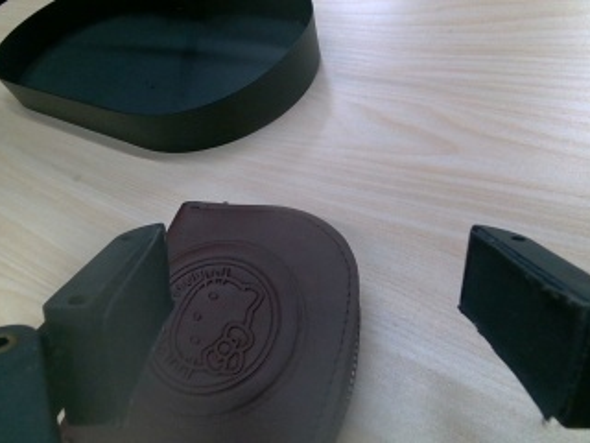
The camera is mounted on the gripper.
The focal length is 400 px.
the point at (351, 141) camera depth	0.214 m.
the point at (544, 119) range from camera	0.196 m.
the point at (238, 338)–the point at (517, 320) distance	0.083 m.
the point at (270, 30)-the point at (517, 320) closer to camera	The point at (517, 320).
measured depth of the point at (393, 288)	0.161 m.
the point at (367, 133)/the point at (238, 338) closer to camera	The point at (238, 338).
